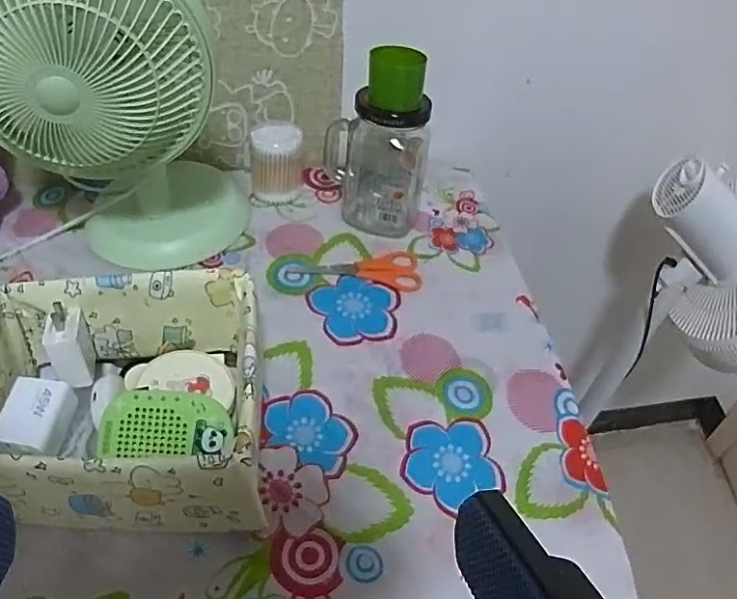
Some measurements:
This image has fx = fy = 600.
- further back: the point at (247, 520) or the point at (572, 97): the point at (572, 97)
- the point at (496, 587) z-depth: 10.0 centimetres
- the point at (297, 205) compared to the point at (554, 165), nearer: the point at (297, 205)
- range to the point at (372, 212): 58.8 centimetres
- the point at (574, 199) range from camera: 81.6 centimetres
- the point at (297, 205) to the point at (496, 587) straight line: 56.5 centimetres
